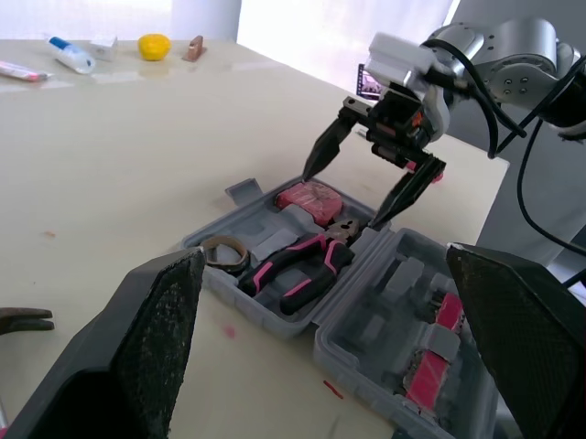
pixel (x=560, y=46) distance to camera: 30.9cm
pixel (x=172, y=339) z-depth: 7.5cm
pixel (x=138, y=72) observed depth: 61.4cm
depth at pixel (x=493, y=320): 7.9cm
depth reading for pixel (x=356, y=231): 36.2cm
